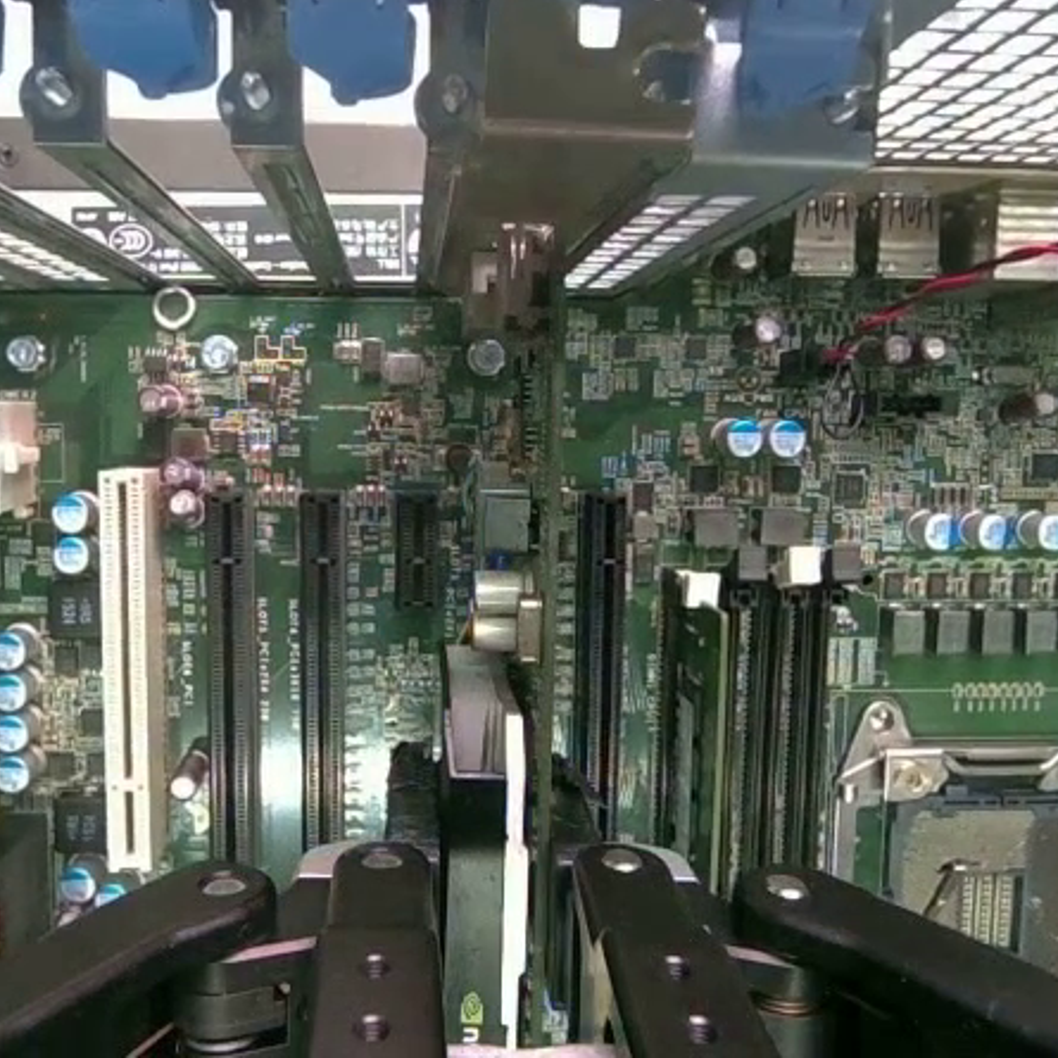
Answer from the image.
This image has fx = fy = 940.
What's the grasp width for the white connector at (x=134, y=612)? That'd be about 1.3 cm.
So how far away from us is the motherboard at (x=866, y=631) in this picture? Somewhere near 21.5 cm.
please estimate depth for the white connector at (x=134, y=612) Approximately 19.7 cm.
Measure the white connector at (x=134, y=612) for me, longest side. I'd guess 8.5 cm.
